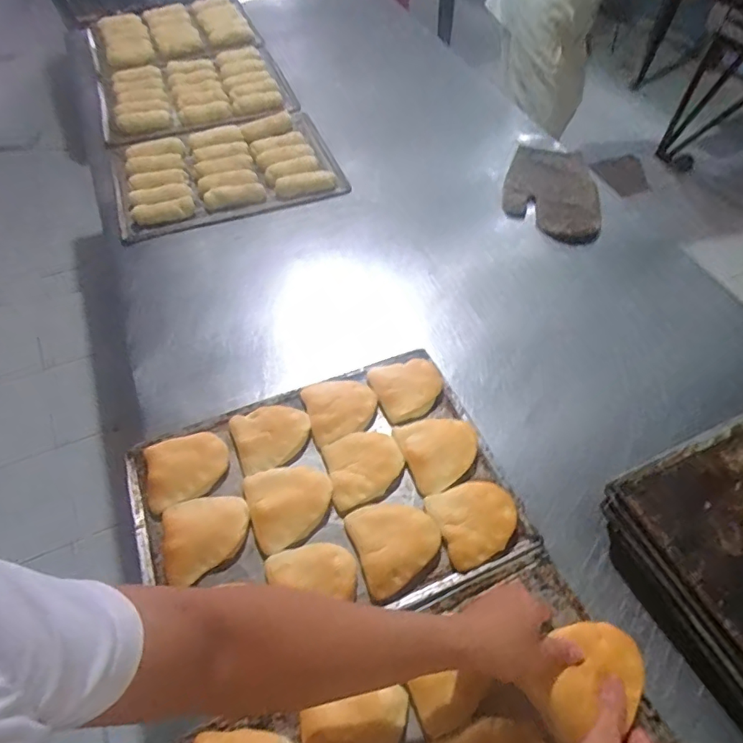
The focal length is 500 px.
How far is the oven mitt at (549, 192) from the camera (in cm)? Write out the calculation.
Endpoints: (558, 150), (558, 242)
Actual size ≈ 18.4 cm
Size in the image = 242 - 150 = 92 px
Distance = focal length × actual size / size in the image = 500 × 18.4 / 92 = 100.0 cm
